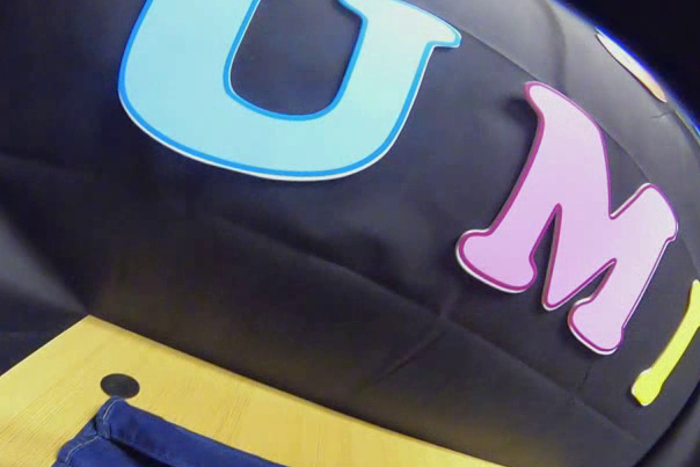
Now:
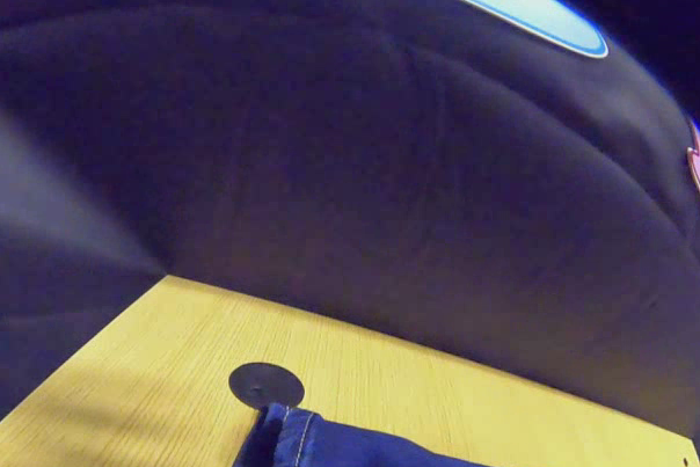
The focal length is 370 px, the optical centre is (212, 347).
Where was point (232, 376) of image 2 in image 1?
[102, 380]
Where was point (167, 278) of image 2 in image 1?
[87, 317]
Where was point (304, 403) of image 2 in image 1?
[133, 398]
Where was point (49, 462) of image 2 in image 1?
[3, 408]
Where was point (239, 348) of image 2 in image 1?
[114, 365]
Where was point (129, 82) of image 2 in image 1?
[63, 213]
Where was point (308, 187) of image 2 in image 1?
[150, 281]
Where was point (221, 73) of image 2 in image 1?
[106, 219]
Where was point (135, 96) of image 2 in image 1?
[66, 221]
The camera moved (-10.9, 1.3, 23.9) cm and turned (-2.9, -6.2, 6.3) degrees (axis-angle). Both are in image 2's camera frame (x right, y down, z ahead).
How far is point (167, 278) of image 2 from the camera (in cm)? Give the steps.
Match in image 1: (87, 317)
Lens distortion: too large to triangulate
Depth ≈ 38.6 cm
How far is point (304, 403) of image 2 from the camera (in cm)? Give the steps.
Match in image 1: (133, 398)
Lens distortion: too large to triangulate
Depth ≈ 26.2 cm
